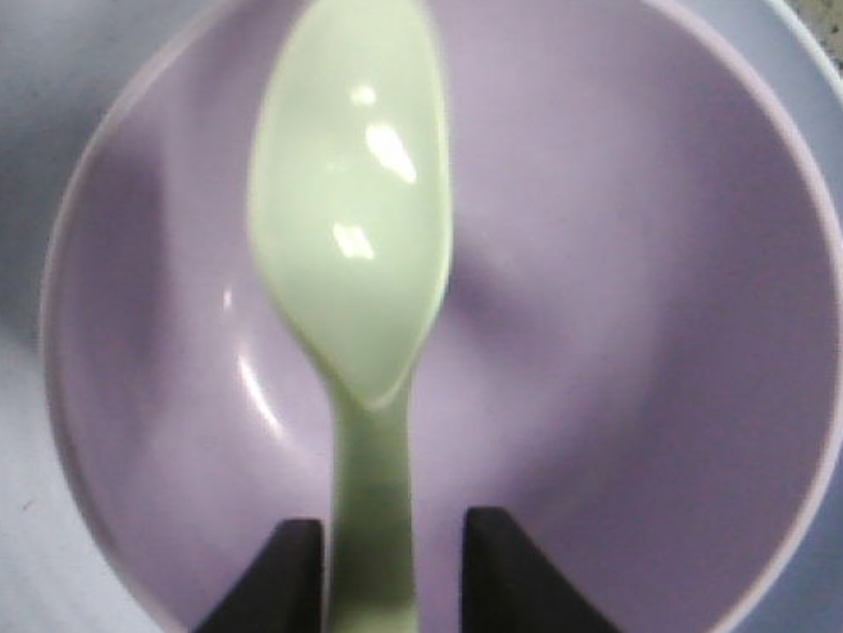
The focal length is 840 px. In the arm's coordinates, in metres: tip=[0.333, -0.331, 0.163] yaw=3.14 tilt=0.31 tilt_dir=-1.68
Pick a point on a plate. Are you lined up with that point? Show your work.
Plate: pixel (19, 630)
Spot straight below the gripper: (393, 568)
Offset right in the picture ≈ -0.078 m
Offset up in the picture ≈ -0.035 m
Picture right, in the arm's axes = (cos(yaw), sin(yaw)) = (cos(3.14), sin(3.14)) = (-1.000, 0.002)
Picture up, in the arm's axes = (-sin(yaw), cos(yaw)) = (-0.002, -1.000)
Move = offset right * picture right + offset up * picture up = -0.078 * (-1.000, 0.002) + (-0.035) * (-0.002, -1.000) = (0.078, 0.035) m
Target = tip + move = (0.333, -0.331) + (0.078, 0.035) = (0.411, -0.296) m
Distance to move = sqrt(0.078^2 + 0.035^2) = 0.085 m
Lined up (within 0.02 m)? 0.085 >= 0.02, so no
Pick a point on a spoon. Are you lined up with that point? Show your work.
Spoon: pixel (349, 161)
Spot straight below the gripper: (393, 568)
Offset right in the picture ≈ -0.007 m
Offset up in the picture ≈ 0.060 m
Picture right, in the arm's axes = (cos(yaw), sin(yaw)) = (cos(3.14), sin(3.14)) = (-1.000, 0.002)
Picture up, in the arm's axes = (-sin(yaw), cos(yaw)) = (-0.002, -1.000)
Move = offset right * picture right + offset up * picture up = -0.007 * (-1.000, 0.002) + 0.060 * (-0.002, -1.000) = (0.007, -0.060) m
Target = tip + move = (0.333, -0.331) + (0.007, -0.060) = (0.340, -0.391) m
Distance to move = sqrt(0.007^2 + (-0.060)^2) = 0.060 m
Lined up (within 0.02 m)? 0.060 >= 0.02, so no
